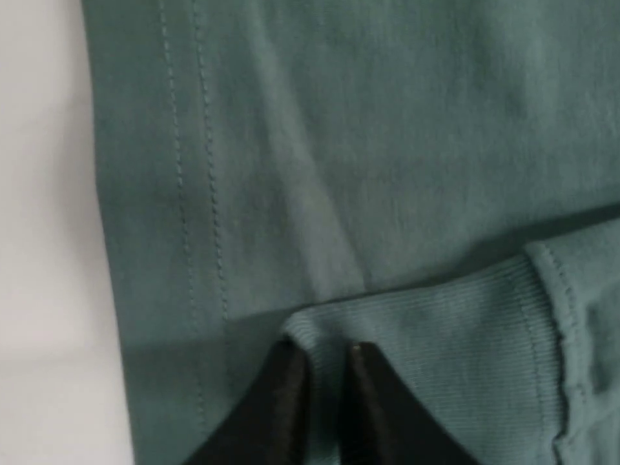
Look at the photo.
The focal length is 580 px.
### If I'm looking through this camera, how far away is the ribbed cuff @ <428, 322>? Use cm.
11.3 cm.

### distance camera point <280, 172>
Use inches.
4.4 in.

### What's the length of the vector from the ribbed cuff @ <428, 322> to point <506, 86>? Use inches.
1.8 in.

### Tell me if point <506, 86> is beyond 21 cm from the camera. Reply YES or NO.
NO.

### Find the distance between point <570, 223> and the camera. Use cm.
11.4 cm.

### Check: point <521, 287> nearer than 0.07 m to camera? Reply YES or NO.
NO.

